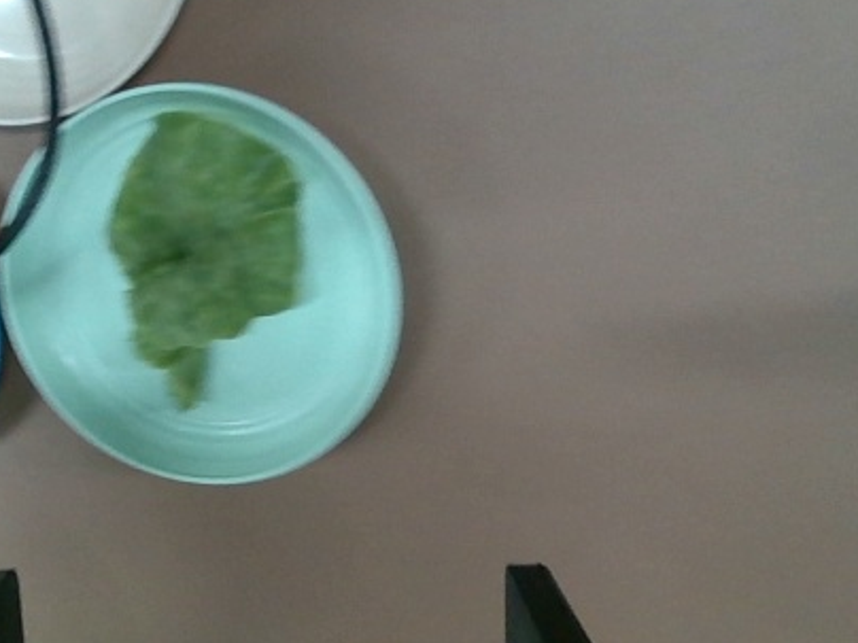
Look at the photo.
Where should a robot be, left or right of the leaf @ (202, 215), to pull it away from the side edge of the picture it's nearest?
Right

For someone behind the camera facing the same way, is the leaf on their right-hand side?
No

